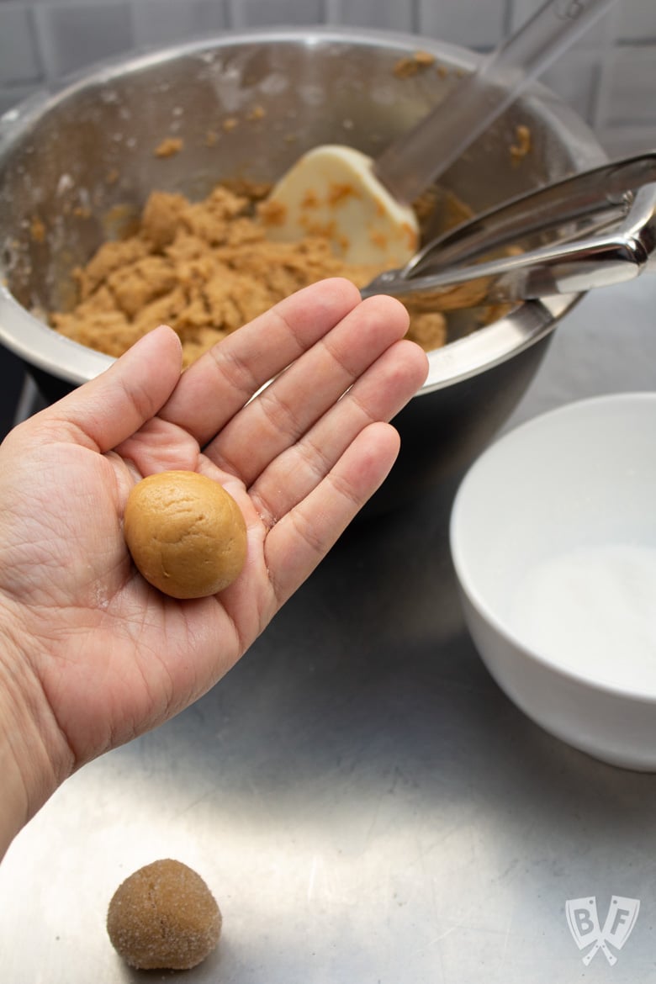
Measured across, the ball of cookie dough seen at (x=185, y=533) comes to 37 mm.
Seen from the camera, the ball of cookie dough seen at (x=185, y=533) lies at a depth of 449 mm.
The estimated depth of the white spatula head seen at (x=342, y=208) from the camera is 654 mm.
